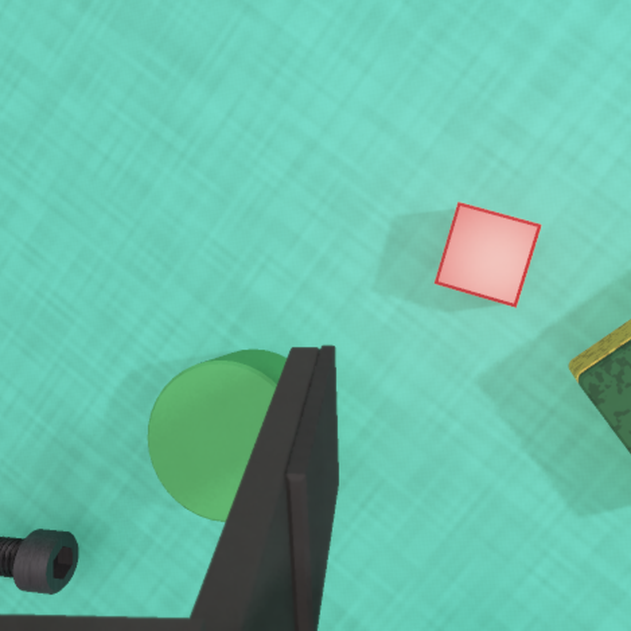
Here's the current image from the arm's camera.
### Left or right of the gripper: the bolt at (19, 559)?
That's left.

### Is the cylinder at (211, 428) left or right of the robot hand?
The answer is left.

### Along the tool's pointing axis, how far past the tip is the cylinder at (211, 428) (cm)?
12.0 cm along the approach axis.

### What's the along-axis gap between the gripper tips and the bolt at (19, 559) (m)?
0.125 m ahead.

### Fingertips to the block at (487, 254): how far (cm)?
I'd put it at 13.1 cm.

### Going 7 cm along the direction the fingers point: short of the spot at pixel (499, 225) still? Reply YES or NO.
YES

